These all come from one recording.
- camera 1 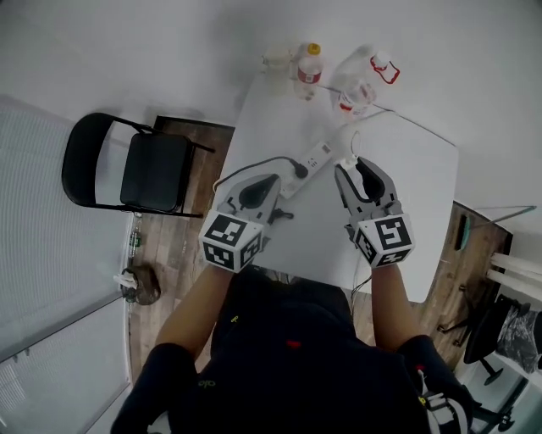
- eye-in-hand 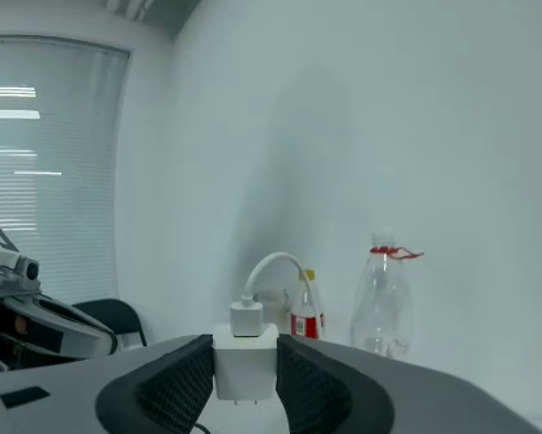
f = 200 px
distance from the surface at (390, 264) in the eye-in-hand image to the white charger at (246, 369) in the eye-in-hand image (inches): 9
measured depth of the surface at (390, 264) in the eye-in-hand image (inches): 10
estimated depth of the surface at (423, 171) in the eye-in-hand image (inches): 10
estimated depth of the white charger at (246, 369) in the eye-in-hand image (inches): 4
